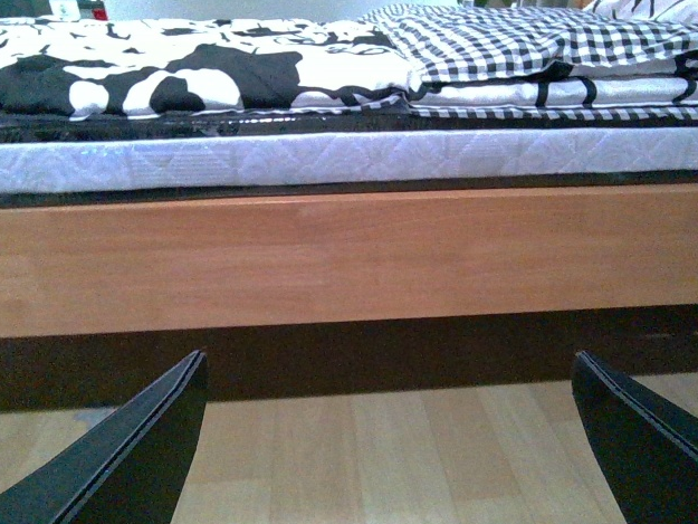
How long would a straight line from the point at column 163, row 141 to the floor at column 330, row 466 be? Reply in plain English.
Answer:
I'd say 20.0 inches.
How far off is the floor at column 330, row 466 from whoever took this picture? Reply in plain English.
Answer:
Maybe 26.2 inches.
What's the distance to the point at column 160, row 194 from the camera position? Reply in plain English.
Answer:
It's roughly 18.1 inches from the lens.
